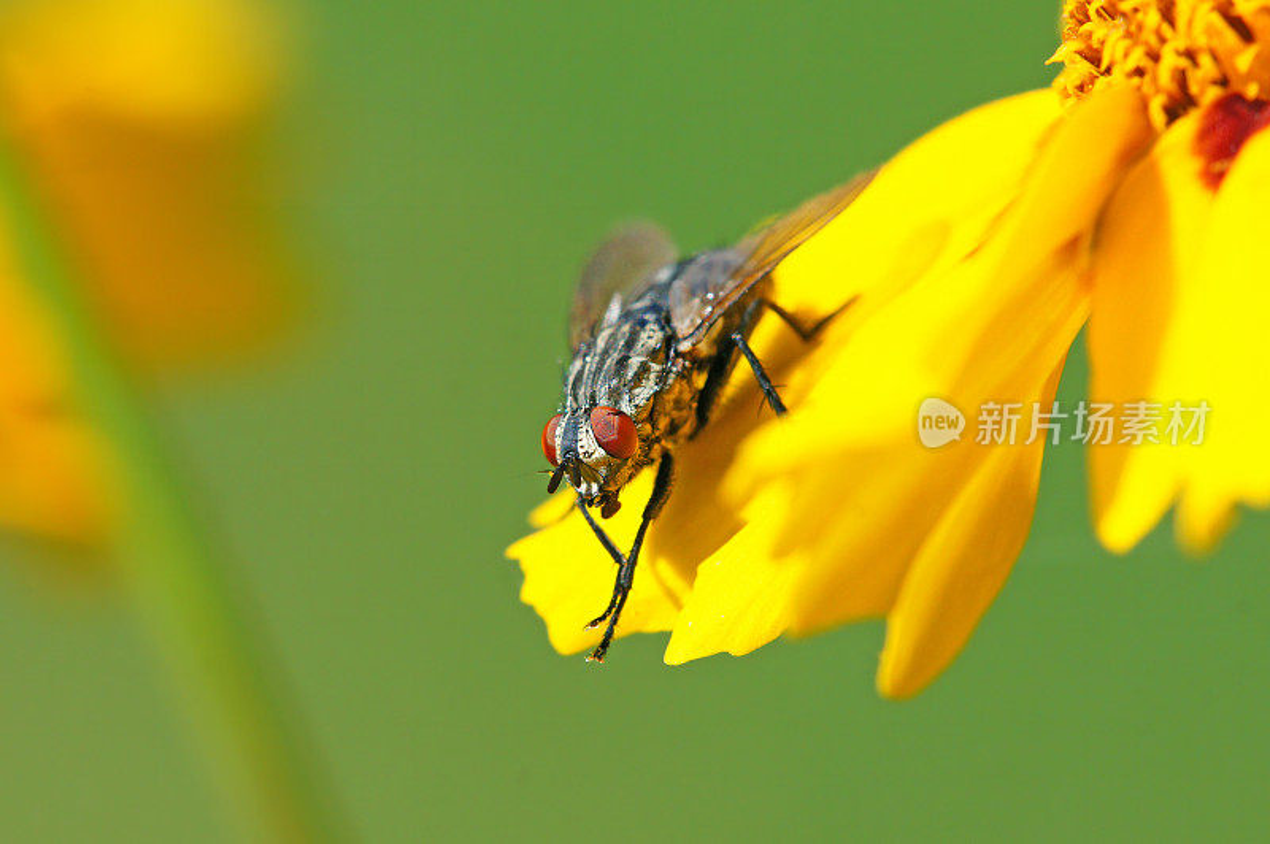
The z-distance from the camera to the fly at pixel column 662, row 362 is 5 centimeters.
